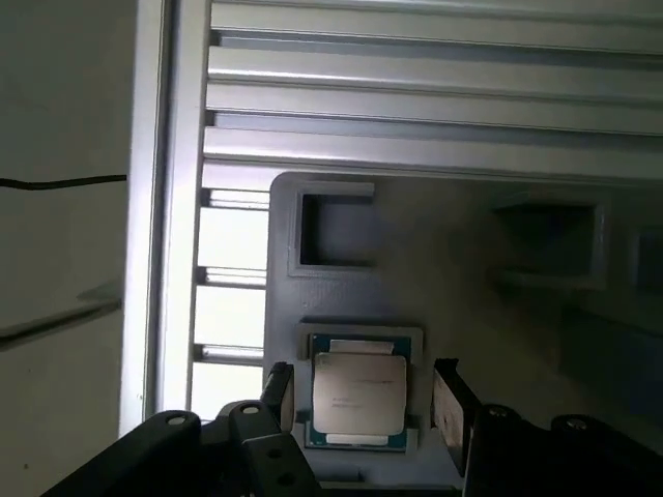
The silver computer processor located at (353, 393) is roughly 4.3 cm across.
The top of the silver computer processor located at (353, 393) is 1.8 cm above the table.
